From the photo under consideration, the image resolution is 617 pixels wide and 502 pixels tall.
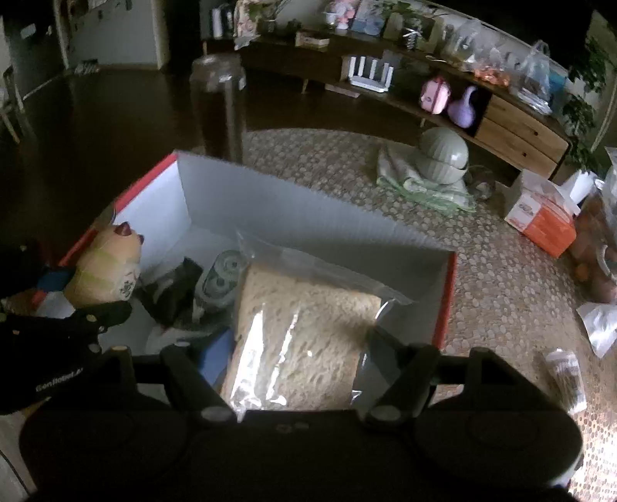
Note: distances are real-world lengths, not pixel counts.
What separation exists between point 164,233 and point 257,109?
1.513 meters

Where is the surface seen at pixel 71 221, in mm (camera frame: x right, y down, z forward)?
(-1097, -198, 1038)

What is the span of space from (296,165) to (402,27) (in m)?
1.522

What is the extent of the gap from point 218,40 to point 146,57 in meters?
1.072

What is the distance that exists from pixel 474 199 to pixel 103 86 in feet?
10.977

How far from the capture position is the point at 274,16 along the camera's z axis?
4.945ft

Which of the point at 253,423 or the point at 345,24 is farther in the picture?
the point at 345,24

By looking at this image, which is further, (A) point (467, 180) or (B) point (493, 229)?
(A) point (467, 180)

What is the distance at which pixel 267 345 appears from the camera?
131 mm

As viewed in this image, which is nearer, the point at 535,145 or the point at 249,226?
the point at 249,226

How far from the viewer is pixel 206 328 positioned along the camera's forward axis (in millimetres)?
219

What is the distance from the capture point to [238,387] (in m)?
0.123

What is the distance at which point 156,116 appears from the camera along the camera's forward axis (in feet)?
5.085

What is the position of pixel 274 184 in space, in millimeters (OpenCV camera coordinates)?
(-23, -67, 236)

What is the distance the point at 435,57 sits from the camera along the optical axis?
3.727ft

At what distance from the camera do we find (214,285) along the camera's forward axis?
0.858 feet

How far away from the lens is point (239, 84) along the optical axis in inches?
11.05

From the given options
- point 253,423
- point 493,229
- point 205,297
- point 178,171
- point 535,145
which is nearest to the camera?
point 253,423

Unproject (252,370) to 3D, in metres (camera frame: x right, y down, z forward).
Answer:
(-0.023, 0.050, 0.127)

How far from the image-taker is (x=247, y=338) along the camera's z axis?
132 mm

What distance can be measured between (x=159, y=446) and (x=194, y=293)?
221mm

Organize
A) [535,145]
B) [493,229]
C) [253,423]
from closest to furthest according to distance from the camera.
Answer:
[253,423] → [493,229] → [535,145]

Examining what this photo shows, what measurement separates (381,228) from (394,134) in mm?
1479
